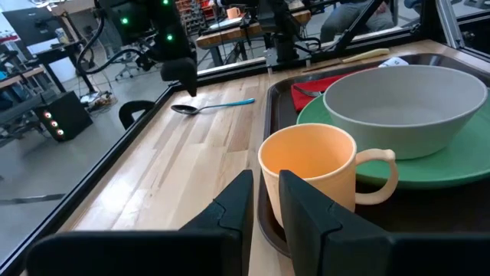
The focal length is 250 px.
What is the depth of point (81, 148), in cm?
283.4
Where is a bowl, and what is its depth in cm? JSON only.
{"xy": [402, 106], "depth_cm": 36.2}
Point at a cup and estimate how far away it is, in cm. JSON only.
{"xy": [310, 149], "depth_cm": 25.5}
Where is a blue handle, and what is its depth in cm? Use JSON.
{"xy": [249, 100], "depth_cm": 56.8}
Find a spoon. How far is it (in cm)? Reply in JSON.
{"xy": [186, 110], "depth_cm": 59.2}
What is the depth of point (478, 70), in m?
0.419
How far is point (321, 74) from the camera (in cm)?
56.3
